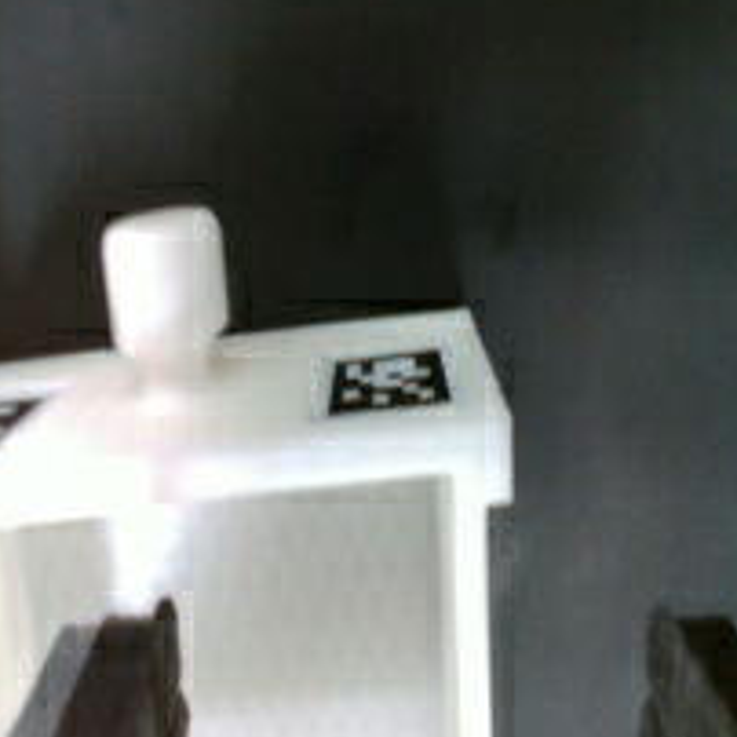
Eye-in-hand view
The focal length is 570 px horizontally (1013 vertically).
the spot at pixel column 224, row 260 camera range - 127 mm
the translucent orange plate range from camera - not in this picture
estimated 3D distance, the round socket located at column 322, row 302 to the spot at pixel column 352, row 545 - round socket not found
